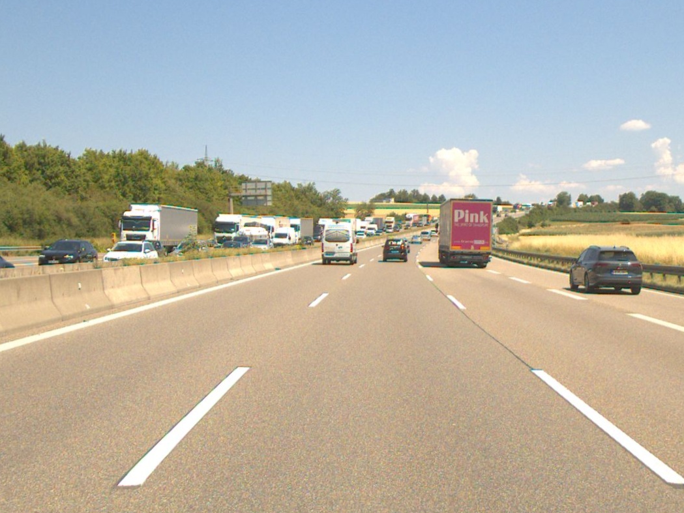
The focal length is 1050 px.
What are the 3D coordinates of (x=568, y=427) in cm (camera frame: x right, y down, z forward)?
(189, 137, 875)

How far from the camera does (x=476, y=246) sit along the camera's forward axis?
6187 centimetres

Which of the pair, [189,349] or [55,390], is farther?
[189,349]

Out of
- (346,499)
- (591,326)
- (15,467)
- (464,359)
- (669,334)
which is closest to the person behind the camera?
(346,499)

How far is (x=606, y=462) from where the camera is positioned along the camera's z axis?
735 cm

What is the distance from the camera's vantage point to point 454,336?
16971 mm

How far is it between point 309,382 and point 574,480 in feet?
16.1

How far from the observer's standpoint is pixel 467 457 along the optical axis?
743 centimetres

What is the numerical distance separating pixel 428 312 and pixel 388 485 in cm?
1597

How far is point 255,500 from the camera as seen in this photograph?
6.21 m

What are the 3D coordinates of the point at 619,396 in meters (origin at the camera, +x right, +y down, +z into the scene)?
(2.79, 1.34, 10.49)

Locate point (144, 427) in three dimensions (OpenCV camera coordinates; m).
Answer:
(-1.62, 1.34, 8.79)

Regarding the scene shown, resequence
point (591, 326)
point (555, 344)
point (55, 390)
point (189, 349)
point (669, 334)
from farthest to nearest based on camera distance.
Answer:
point (591, 326)
point (669, 334)
point (555, 344)
point (189, 349)
point (55, 390)

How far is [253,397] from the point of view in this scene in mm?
10262

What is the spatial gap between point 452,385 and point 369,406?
1.60 meters

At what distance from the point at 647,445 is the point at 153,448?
12.1ft

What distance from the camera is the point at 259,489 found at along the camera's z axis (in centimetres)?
648

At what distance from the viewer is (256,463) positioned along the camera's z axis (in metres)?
7.24

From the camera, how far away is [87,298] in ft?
69.9

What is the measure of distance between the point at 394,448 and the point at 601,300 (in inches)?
814

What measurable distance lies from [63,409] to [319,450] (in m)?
2.96

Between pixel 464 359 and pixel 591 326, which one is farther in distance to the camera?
pixel 591 326
